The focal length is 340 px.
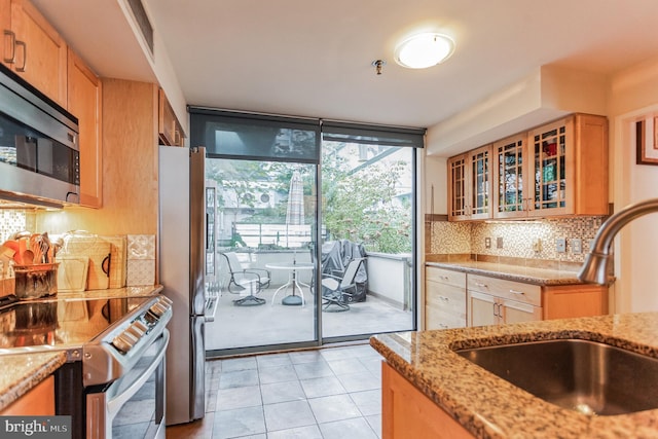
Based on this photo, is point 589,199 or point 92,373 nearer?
point 92,373

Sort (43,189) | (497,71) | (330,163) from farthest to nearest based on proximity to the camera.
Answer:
1. (330,163)
2. (497,71)
3. (43,189)

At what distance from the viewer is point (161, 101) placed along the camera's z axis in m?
2.16

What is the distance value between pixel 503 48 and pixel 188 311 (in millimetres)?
2602

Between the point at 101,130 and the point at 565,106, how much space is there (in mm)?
3097

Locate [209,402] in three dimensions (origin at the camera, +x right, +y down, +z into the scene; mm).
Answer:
(-854, 1305, 2391)

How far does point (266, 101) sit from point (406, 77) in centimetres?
125

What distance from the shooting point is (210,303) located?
2.59 m

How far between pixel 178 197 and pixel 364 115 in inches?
79.9

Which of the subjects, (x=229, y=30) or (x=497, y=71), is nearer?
(x=229, y=30)

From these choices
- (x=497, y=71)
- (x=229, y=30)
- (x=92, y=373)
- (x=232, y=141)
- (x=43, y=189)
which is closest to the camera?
(x=92, y=373)

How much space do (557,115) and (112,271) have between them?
3.21 meters

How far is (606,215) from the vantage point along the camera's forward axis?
2.51m

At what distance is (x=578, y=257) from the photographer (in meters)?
2.73

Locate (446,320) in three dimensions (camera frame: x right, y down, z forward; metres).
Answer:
(1.19, 1.02, 3.38)

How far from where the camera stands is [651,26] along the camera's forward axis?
6.18 ft

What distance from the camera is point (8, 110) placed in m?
1.19

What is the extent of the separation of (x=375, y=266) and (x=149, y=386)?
398cm

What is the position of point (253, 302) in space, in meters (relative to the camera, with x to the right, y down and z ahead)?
(-0.81, 0.90, 3.61)

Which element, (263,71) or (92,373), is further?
(263,71)

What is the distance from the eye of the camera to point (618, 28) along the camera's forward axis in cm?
191

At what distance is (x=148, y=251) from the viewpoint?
2.04 m

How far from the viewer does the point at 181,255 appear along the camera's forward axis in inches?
83.7
